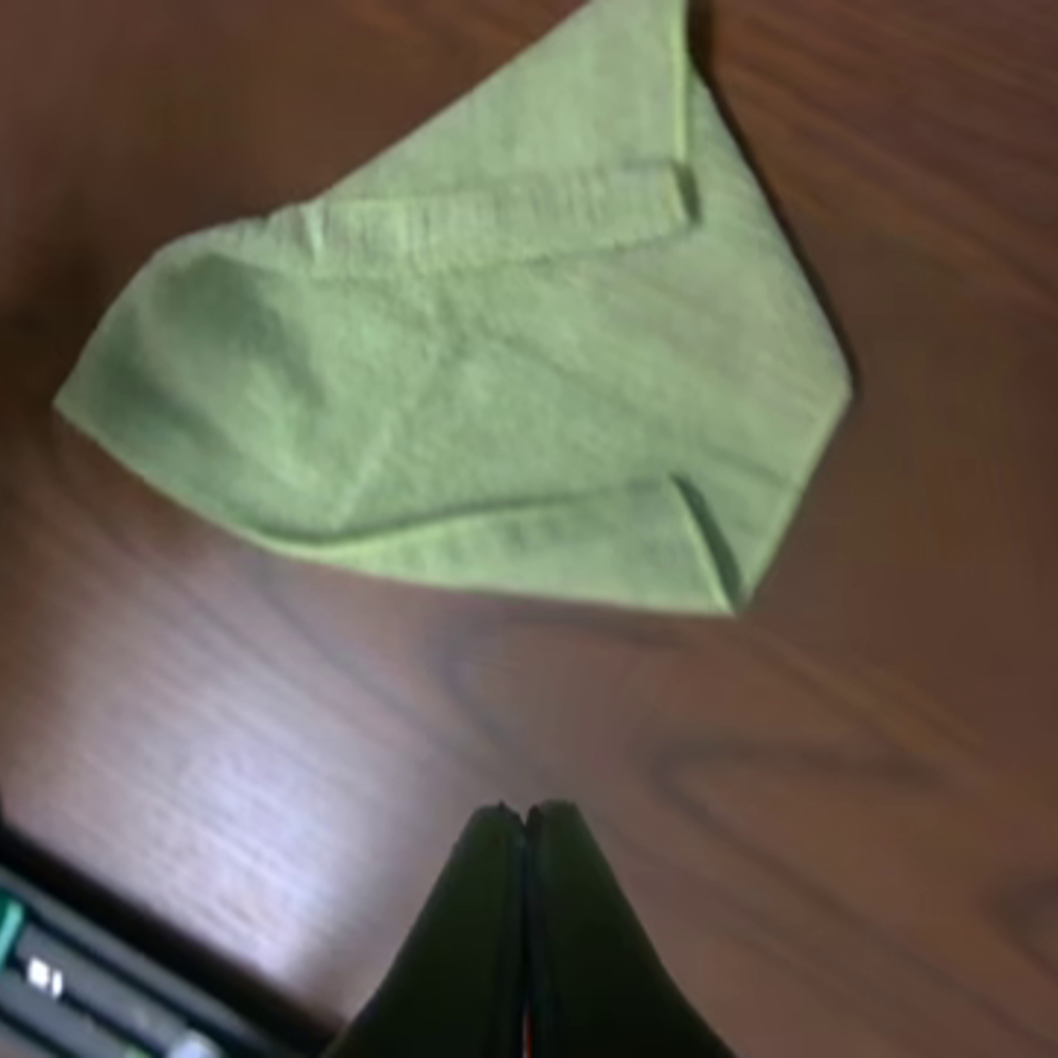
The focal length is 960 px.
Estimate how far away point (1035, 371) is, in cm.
36.7
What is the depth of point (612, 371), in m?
0.386
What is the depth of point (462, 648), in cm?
38.9
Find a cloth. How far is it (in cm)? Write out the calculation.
Location: (477, 383)
Edge pixels: (253, 542), (786, 236)
Span in pixels = sqrt((786 - 253)**2 + (542 - 236)**2) = 615 px
True span ~ 24.4 cm
Distance = focal length * true span / span in pixels = 960 * 24.4 / 615 = 38.1 cm
